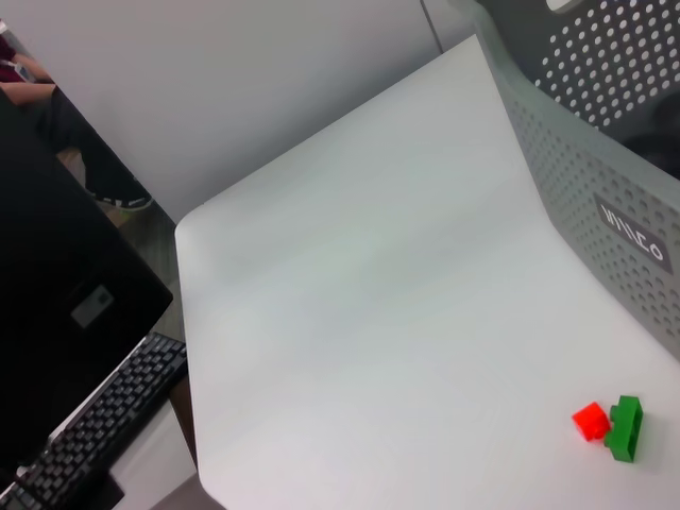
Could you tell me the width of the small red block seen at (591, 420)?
Looks like 16 mm.
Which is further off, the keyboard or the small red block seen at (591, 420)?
The keyboard.
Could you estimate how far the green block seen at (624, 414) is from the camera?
Looks like 340 mm.
